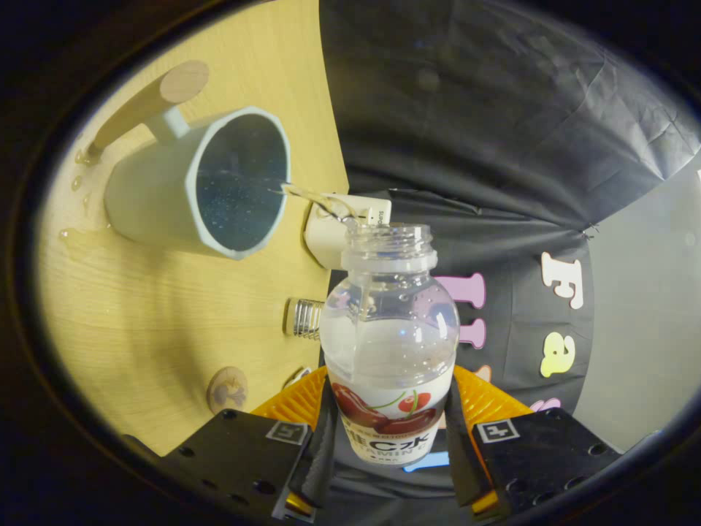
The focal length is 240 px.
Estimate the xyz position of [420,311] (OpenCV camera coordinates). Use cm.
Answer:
(2.7, 2.2, 8.9)

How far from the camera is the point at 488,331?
80.4cm

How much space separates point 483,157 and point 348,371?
96.4 cm

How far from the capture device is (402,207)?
107.6cm

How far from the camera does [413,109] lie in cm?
60.1

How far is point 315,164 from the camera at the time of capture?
54.7 centimetres

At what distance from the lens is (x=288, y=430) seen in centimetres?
6.4

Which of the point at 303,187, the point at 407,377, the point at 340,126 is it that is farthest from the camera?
the point at 340,126

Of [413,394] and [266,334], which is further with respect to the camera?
[266,334]

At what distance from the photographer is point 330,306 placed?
10.2 cm

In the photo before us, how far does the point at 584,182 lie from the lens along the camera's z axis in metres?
0.598

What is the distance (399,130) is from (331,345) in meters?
0.862

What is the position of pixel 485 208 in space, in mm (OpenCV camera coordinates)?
(671, -329, 1046)

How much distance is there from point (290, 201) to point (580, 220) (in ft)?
4.825

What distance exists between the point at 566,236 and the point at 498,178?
71.4 centimetres

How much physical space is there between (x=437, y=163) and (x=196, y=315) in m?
0.963

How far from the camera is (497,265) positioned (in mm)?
927

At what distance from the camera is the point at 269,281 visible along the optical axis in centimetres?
39.8

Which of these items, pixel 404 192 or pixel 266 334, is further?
pixel 404 192

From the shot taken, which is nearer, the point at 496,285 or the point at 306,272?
the point at 306,272

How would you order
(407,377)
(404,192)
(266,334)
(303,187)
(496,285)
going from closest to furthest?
(407,377)
(266,334)
(303,187)
(496,285)
(404,192)

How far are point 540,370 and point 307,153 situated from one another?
1.256m

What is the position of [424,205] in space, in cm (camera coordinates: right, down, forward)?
(34.5, -31.9, 107.8)
